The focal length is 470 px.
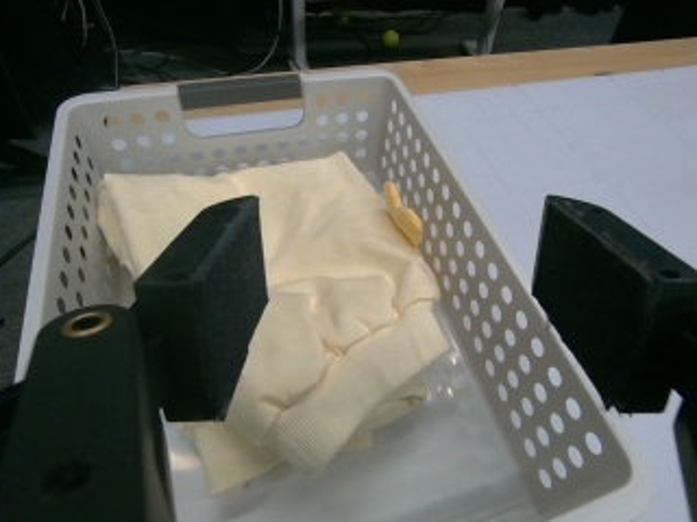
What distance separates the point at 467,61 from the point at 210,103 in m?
0.356

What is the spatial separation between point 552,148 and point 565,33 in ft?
6.689

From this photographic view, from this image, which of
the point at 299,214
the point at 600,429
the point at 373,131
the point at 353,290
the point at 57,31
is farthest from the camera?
the point at 57,31

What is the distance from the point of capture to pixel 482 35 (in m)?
1.746

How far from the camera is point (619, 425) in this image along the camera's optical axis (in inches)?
6.75

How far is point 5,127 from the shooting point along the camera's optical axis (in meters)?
1.232

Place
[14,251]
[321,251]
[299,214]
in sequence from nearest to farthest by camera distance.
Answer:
[321,251]
[299,214]
[14,251]

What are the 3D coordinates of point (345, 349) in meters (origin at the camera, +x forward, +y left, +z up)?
(0.220, 0.001, -0.041)

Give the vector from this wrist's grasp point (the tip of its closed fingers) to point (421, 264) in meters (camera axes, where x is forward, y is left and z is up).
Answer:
(0.154, -0.030, -0.006)

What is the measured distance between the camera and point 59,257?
220 mm

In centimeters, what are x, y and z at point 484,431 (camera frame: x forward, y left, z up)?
(24.9, -7.3, -9.2)

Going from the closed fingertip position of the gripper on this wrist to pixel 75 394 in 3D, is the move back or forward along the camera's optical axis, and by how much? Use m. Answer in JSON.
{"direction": "back", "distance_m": 0.046}

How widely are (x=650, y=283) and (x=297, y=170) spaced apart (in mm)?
273

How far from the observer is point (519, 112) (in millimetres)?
452

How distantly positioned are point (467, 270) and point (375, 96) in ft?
0.485

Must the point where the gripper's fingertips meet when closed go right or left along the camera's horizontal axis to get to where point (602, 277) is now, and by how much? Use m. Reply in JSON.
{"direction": "right", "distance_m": 0.035}

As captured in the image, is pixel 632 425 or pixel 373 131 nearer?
pixel 632 425

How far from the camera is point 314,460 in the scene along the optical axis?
0.196 metres

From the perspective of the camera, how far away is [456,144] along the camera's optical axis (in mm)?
412

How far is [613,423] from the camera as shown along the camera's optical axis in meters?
0.172

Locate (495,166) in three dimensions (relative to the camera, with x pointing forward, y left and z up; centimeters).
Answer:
(39.7, -12.6, 8.1)

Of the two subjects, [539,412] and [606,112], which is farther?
[606,112]

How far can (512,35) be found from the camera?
2.013m

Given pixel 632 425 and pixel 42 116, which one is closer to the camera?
pixel 632 425

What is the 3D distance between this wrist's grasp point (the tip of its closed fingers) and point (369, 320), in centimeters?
12.7

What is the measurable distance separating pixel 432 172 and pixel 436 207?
0.069ft

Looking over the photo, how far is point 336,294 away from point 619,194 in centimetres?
28.1
